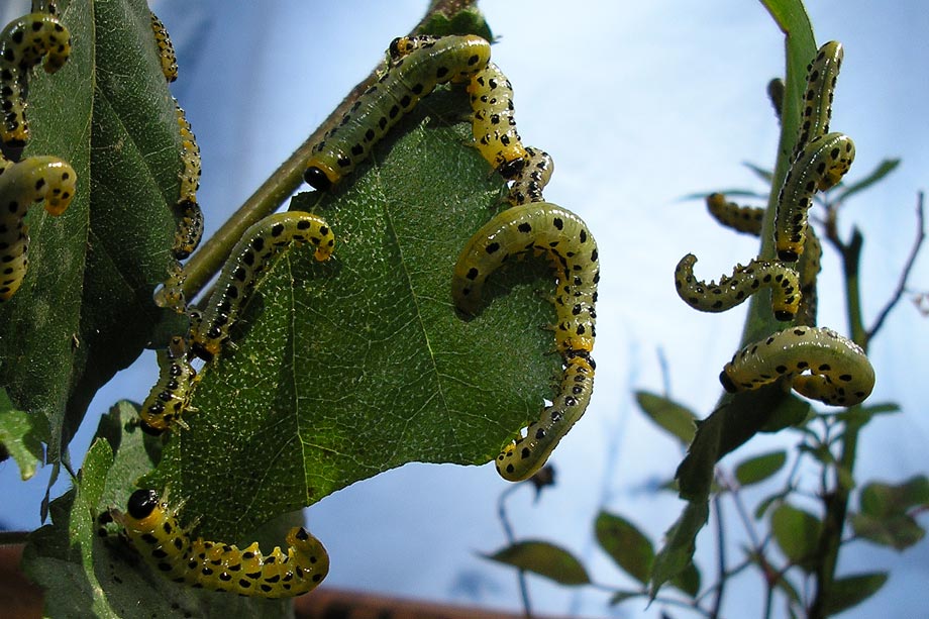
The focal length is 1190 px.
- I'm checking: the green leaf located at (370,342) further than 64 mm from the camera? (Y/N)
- Y
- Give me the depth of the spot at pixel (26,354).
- about 97 mm
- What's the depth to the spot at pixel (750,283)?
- about 110 mm
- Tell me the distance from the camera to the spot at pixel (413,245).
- about 96 mm
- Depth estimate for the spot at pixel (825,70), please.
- about 106 mm
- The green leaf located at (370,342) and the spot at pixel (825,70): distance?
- about 48 mm
